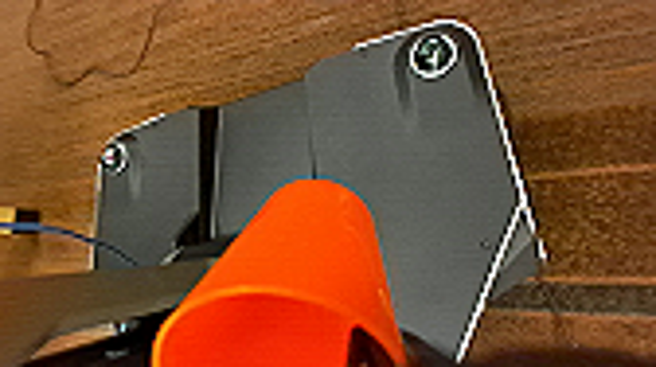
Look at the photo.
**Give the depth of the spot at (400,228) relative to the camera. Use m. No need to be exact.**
0.40

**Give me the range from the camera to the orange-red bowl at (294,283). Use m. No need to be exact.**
0.09

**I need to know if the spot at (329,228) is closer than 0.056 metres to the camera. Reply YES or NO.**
NO

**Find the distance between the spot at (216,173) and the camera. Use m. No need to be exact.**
0.56

